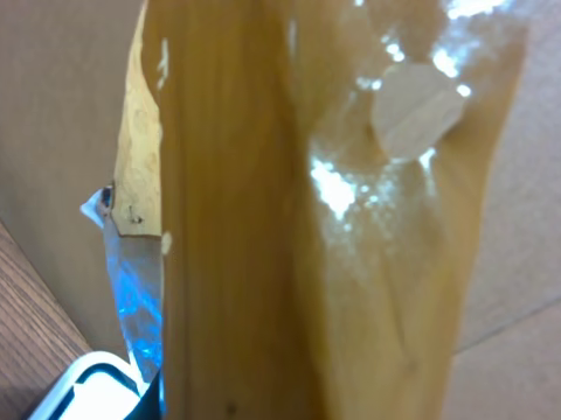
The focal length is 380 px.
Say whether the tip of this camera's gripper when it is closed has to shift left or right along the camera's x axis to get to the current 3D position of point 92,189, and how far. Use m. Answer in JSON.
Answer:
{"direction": "left", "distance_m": 0.159}

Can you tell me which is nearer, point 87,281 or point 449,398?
point 449,398

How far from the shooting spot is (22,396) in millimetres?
264

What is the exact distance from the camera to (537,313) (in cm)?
23.8

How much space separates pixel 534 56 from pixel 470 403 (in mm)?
215

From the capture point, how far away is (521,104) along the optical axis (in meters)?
0.22

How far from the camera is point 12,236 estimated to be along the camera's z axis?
34.3 cm

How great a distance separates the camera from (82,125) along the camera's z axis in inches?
12.50

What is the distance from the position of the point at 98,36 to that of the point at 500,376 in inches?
15.20

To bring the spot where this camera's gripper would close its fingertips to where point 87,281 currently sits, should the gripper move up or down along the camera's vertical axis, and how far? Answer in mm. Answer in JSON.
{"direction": "down", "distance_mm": 32}

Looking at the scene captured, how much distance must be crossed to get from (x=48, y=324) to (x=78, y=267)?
0.179 ft

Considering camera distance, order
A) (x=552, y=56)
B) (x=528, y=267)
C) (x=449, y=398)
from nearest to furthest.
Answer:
(x=552, y=56) < (x=528, y=267) < (x=449, y=398)

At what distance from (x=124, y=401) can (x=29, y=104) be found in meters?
0.28

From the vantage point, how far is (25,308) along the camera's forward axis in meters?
0.31

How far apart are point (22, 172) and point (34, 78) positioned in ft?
0.29

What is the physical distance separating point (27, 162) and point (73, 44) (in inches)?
4.73

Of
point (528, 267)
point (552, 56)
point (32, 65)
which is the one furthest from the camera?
point (32, 65)

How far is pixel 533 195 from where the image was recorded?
0.23m

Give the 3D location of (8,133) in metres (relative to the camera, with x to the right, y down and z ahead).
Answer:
(-0.263, -0.074, 0.345)

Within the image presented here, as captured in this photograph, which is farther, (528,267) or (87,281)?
(87,281)

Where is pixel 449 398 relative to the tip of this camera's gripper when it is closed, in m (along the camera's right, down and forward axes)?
(0.119, 0.091, 0.164)

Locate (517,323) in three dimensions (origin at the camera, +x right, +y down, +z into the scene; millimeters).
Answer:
(144, 70, 242)

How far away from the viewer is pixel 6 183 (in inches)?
13.91

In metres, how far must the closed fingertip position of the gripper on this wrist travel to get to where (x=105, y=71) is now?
0.29

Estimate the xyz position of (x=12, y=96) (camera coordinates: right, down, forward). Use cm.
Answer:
(-25.5, -10.8, 33.8)

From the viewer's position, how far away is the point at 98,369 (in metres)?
0.23

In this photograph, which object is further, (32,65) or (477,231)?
(32,65)
